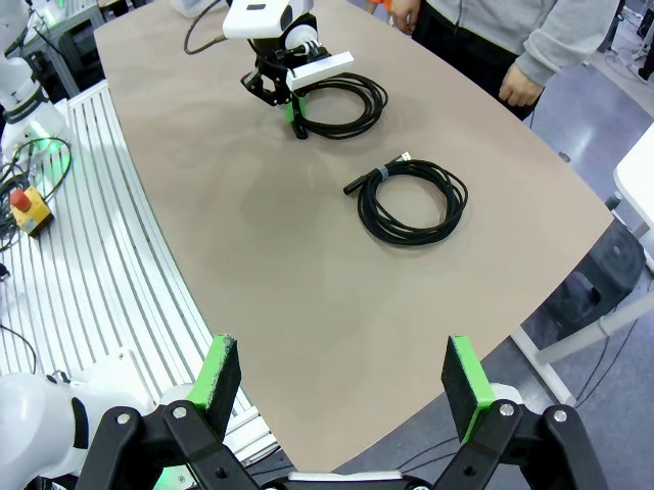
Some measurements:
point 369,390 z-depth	371 mm
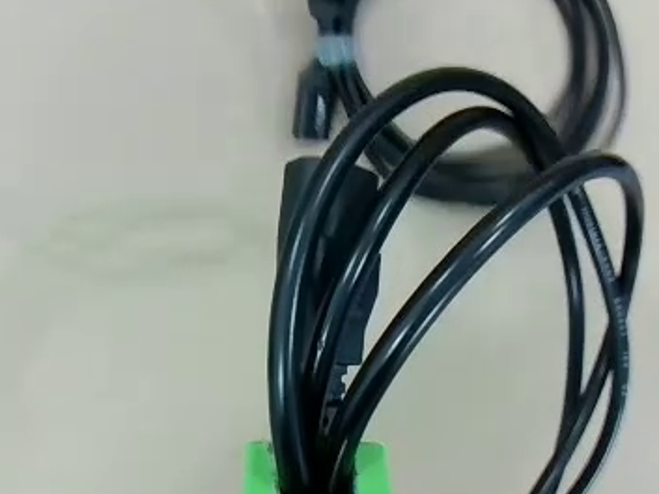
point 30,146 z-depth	293 mm
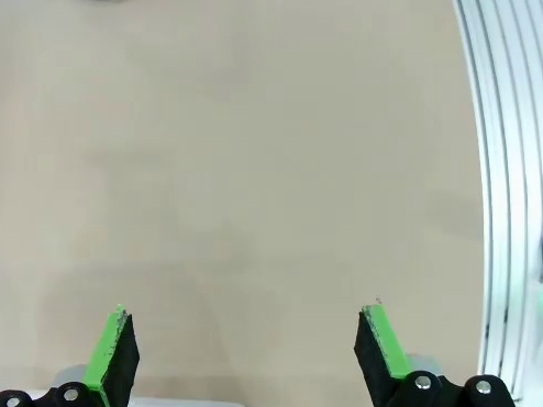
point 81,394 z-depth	86 mm
